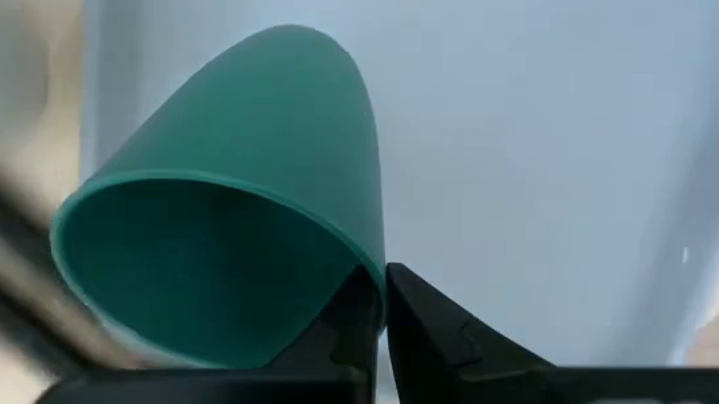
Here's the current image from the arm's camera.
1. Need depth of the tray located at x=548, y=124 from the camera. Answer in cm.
About 24.3 centimeters
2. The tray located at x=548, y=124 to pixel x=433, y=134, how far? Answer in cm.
About 6.3 centimeters
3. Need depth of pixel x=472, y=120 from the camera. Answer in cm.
About 24.4 centimeters
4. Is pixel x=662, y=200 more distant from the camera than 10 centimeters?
Yes
